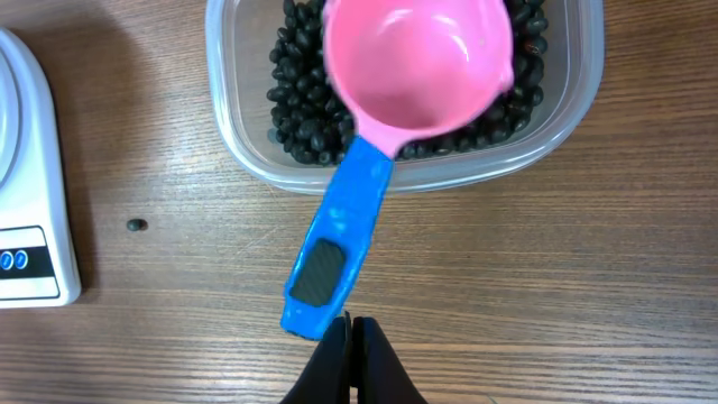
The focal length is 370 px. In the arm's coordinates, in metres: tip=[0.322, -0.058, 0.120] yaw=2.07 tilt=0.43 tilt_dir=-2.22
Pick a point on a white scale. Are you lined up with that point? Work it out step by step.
White scale: pixel (38, 263)
Spot straight below the gripper: (395, 249)
Error right in the picture ≈ -0.257 m
Error up in the picture ≈ -0.018 m
Picture right, in the arm's axes = (cos(yaw), sin(yaw)) = (cos(2.07), sin(2.07)) = (-0.479, 0.878)
Picture up, in the arm's axes = (-sin(yaw), cos(yaw)) = (-0.878, -0.479)
Move = error right * picture right + error up * picture up = -0.257 * (-0.479, 0.878) + (-0.018) * (-0.878, -0.479) = (0.139, -0.217) m
Goal = tip + move = (0.322, -0.058) + (0.139, -0.217) = (0.461, -0.275) m
Distance to move = sqrt(0.139^2 + (-0.217)^2) = 0.258 m
Lined up (within 0.02 m)? 0.258 >= 0.02, so no
